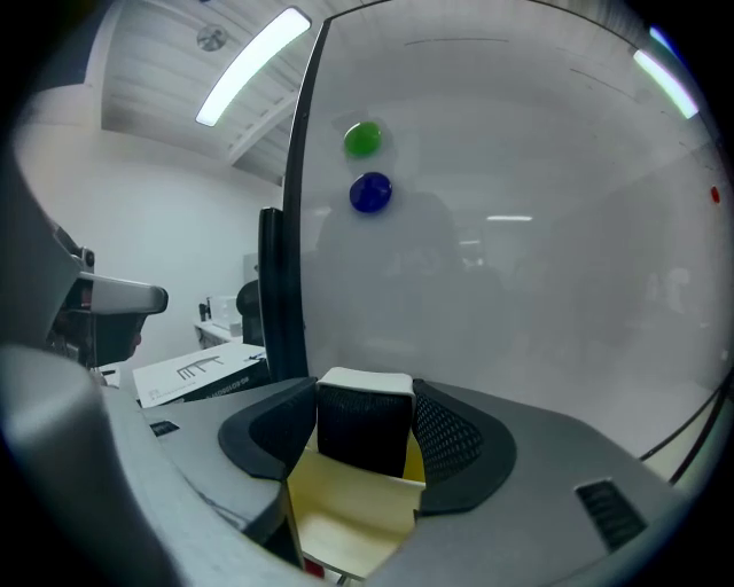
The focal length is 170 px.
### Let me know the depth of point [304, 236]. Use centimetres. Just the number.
13.6

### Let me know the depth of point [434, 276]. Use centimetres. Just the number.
10.1

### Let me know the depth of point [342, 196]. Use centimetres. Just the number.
12.1

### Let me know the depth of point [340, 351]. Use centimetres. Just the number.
12.9

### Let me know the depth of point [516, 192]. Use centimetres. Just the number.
7.8

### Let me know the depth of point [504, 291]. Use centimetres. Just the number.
8.6

